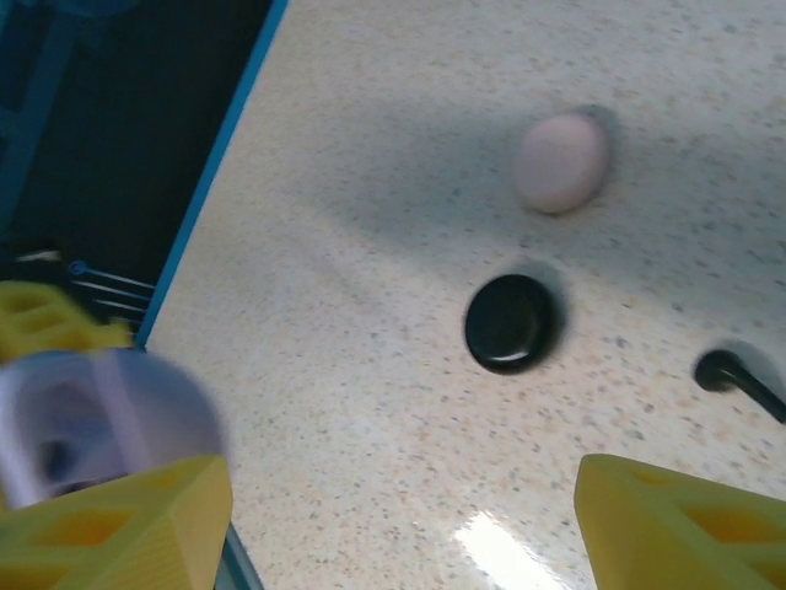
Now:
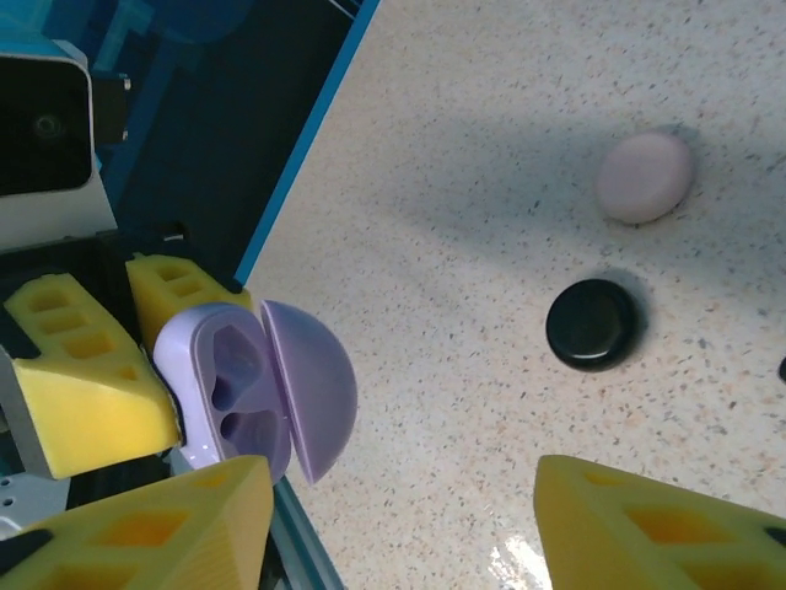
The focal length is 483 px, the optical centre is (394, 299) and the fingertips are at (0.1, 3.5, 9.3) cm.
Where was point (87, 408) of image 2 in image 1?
out of view
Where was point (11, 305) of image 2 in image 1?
out of view
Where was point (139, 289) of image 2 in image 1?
out of view
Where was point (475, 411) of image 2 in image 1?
[398, 416]
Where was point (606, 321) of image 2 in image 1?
[523, 319]
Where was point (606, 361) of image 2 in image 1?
[524, 363]
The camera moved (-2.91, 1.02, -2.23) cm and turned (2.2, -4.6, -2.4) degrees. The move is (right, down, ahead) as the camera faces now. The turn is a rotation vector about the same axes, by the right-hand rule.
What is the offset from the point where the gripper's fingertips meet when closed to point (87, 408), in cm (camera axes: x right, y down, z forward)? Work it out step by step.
In image 1: out of view, so can't triangulate
Depth by eye ≈ 11.5 cm
Right of the camera = (x - centre x) * depth / focal length = (87 - 394) * 11.5 / 483 = -7.3 cm
Down from the camera = (y - centre y) * depth / focal length = (408 - 299) * 11.5 / 483 = 2.6 cm
From the fingertips = (right, down, depth) - fingertips = (-7.3, 2.6, 11.5) - (0.1, 3.5, 9.3) = (-7.4, -0.9, 2.2) cm
Between the fingers? no
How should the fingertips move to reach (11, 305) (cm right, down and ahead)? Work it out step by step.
In image 1: out of view, so can't triangulate
Depth by eye ≈ 12.7 cm
Right of the camera = (x - centre x) * depth / focal length = (11 - 394) * 12.7 / 483 = -10.1 cm
Down from the camera = (y - centre y) * depth / focal length = (305 - 299) * 12.7 / 483 = 0.2 cm
From the fingertips = (right, down, depth) - fingertips = (-10.1, 0.2, 12.7) - (0.1, 3.5, 9.3) = (-10.2, -3.3, 3.4) cm
Between the fingers? no
